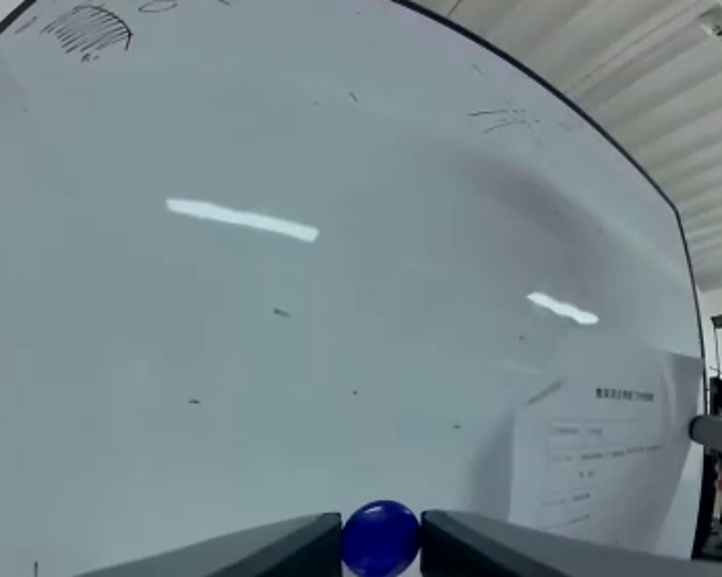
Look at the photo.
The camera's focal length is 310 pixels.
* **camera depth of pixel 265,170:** 20.8 cm.
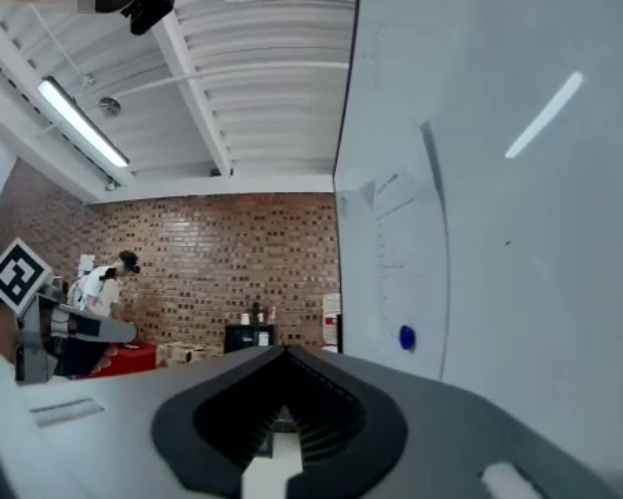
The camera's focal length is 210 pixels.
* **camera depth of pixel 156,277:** 175.8 cm.
